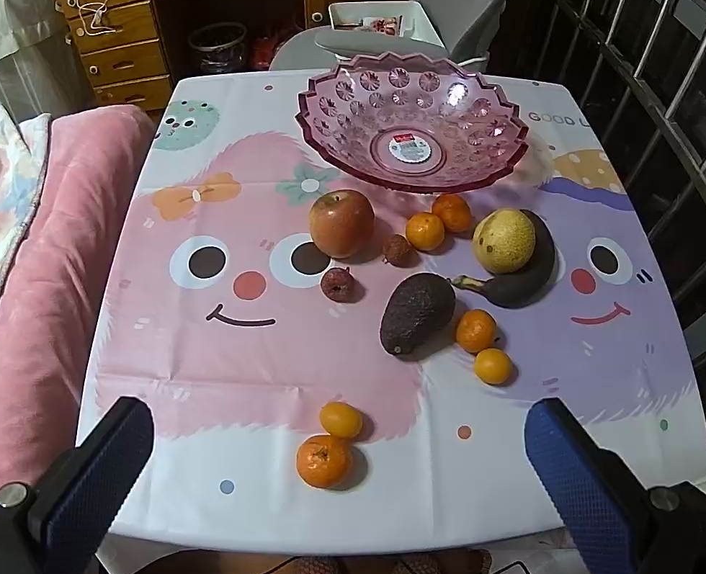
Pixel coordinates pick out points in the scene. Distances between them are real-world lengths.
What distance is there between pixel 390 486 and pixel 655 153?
0.661 metres

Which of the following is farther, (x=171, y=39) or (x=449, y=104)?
(x=171, y=39)

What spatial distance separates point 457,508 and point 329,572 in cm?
64.4

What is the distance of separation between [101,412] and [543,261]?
1.544ft

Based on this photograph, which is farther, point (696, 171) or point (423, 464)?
point (696, 171)

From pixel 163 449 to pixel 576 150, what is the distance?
646mm

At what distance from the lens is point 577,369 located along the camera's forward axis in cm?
40.3

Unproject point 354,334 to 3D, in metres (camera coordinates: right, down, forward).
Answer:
(0.001, 0.045, 0.420)

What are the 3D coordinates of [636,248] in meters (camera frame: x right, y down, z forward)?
(0.363, -0.046, 0.483)

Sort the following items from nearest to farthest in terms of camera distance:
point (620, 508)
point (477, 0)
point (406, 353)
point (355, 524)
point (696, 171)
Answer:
1. point (620, 508)
2. point (355, 524)
3. point (406, 353)
4. point (696, 171)
5. point (477, 0)

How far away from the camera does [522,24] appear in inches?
38.02

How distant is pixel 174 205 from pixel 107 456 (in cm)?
46.2

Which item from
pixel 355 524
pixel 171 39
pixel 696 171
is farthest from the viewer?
pixel 171 39

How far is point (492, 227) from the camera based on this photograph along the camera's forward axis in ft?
1.346

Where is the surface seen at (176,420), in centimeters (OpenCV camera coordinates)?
(-16.1, 12.3, 37.1)

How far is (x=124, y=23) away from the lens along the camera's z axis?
113.0 cm

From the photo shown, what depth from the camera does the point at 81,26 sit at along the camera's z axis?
109.1cm

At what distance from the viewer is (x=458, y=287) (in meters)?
0.448

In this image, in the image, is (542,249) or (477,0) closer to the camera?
(542,249)

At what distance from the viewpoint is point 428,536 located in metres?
0.326

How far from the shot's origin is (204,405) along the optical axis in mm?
379

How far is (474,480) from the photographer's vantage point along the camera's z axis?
1.152ft

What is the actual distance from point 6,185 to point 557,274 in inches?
38.62
